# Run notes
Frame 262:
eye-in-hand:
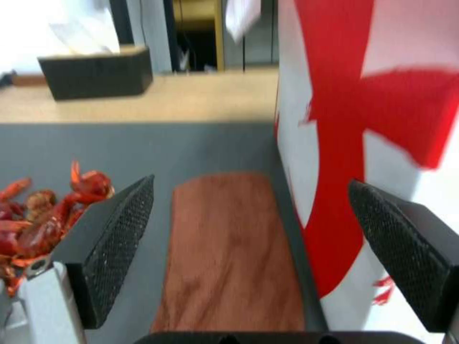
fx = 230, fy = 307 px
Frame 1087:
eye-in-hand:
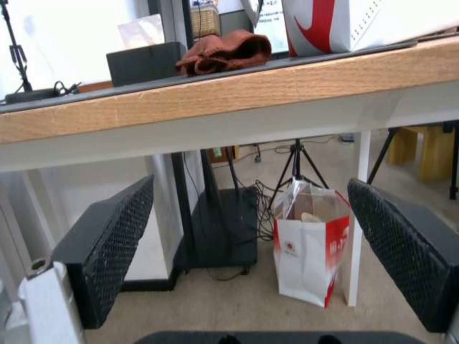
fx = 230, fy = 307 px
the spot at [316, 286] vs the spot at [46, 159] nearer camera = The spot at [46, 159]
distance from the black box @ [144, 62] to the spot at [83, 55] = 0.364 m
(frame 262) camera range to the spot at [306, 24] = 0.190 m
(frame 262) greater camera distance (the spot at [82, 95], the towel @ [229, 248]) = The spot at [82, 95]
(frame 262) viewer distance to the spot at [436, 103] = 0.087 m
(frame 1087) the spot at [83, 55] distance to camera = 0.892 m
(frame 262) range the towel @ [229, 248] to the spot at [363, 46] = 0.156 m
